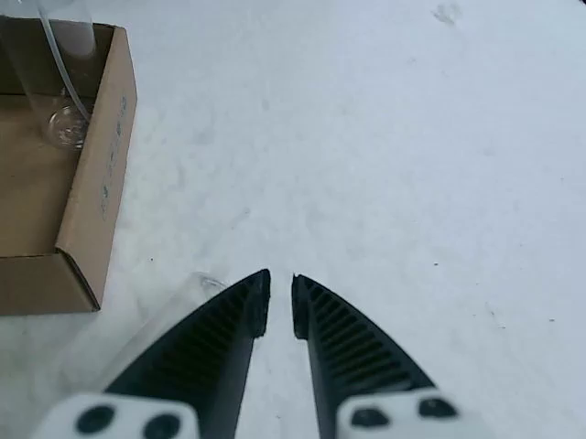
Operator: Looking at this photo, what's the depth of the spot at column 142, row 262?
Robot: 207 millimeters
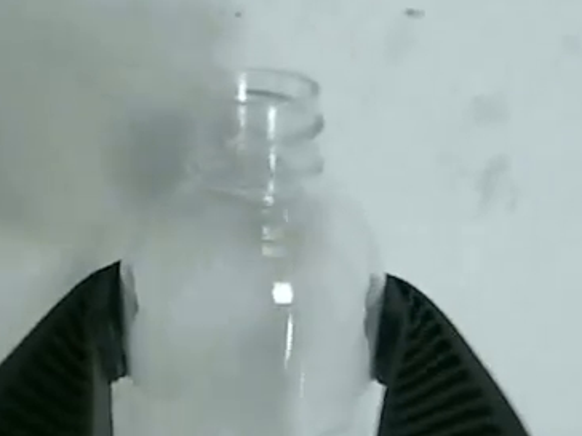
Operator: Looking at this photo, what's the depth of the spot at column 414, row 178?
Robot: 143 millimeters
